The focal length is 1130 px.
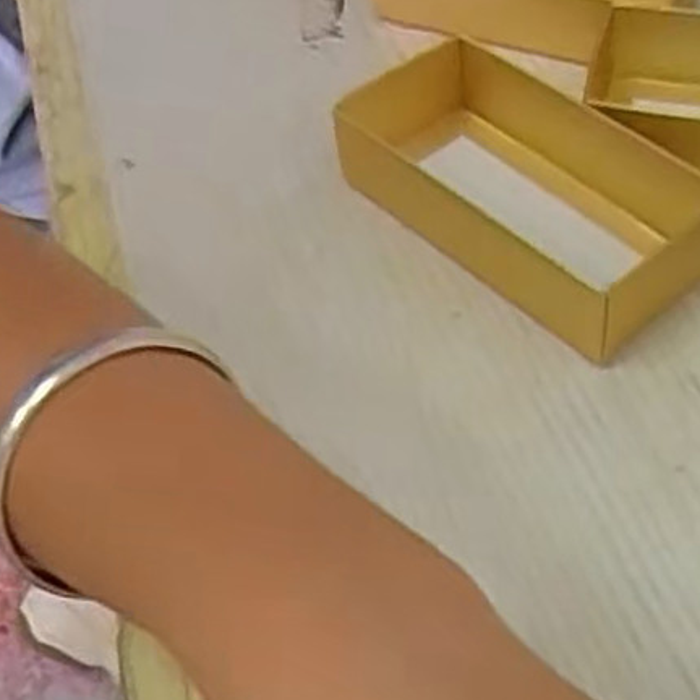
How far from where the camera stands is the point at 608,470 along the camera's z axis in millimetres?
290

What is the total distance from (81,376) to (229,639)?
0.063 metres

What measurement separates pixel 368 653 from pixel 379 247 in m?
0.191

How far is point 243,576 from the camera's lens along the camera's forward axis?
184 mm

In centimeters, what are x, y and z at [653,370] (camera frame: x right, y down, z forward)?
(8.5, 0.6, 30.8)

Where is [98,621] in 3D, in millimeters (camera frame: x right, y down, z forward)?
(-210, 229, 1003)

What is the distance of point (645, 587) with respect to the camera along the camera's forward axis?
271 millimetres

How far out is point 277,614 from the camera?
182mm

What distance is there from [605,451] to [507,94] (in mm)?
134

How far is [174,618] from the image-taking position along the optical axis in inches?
7.52

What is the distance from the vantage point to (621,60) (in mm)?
387

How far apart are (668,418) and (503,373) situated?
0.048m

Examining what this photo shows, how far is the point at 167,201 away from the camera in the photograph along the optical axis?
38.3cm

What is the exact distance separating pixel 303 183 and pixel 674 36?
135mm

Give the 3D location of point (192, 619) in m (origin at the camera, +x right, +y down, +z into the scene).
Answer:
(-0.025, 0.043, 0.188)

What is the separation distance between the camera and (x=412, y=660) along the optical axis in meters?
0.179

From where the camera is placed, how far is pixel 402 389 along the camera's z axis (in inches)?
12.56
